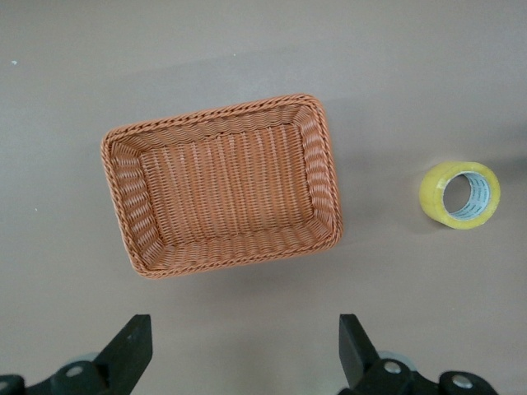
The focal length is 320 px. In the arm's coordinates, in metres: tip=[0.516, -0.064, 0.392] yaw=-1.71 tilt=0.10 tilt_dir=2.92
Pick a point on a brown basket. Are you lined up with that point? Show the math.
Brown basket: at (226, 187)
Spot straight below the gripper: (261, 194)
Error right in the picture ≈ -0.061 m
Error up in the picture ≈ 0.015 m
Picture right, in the arm's axes = (cos(yaw), sin(yaw)) = (cos(-1.71), sin(-1.71)) = (-0.139, -0.990)
Picture up, in the arm's axes = (-sin(yaw), cos(yaw)) = (0.990, -0.139)
Move = error right × picture right + error up × picture up = -0.061 × (-0.139, -0.990) + 0.015 × (0.990, -0.139) = (0.023, 0.058) m
Target = tip + move = (0.516, -0.064) + (0.023, 0.058) = (0.539, -0.006) m
Distance to move = √(0.023² + 0.058²) = 0.062 m
Lined up (within 0.02 m)? 0.062 ≥ 0.02, so no
